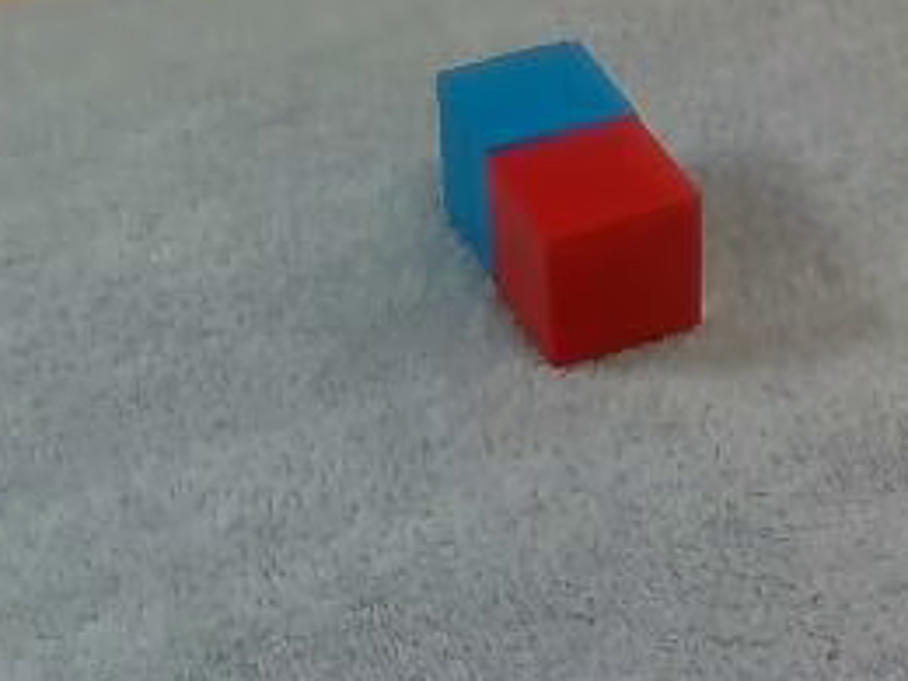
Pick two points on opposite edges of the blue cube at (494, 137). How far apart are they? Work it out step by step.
Physical span ≈ 5.2 cm
Edge pixels: (442, 197), (579, 43)
Span in pixels = √((579 - 442)² + (197 - 43)²) = 206 px
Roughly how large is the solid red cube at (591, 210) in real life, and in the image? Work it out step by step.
Physical span ≈ 5.3 cm
Edge pixels: (572, 135), (627, 348)
Span in pixels = √((627 - 572)² + (348 - 135)²) = 220 px
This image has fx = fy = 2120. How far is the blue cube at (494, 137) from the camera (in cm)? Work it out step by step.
Depth = focal length × physical span / span in pixels = 2120 × 5.2 / 206 = 53.5 cm
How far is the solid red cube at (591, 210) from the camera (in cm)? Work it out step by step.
Depth = focal length × physical span / span in pixels = 2120 × 5.3 / 220 = 51.1 cm
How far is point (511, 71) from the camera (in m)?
0.544
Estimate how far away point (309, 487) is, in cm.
49.1
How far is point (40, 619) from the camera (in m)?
0.466
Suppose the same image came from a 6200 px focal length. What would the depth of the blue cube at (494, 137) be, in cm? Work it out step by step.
Depth = focal length × physical span / span in pixels = 6200 × 5.2 / 206 = 156.5 cm
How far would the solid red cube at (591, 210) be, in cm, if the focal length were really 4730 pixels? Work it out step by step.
Depth = focal length × physical span / span in pixels = 4730 × 5.3 / 220 = 114.0 cm
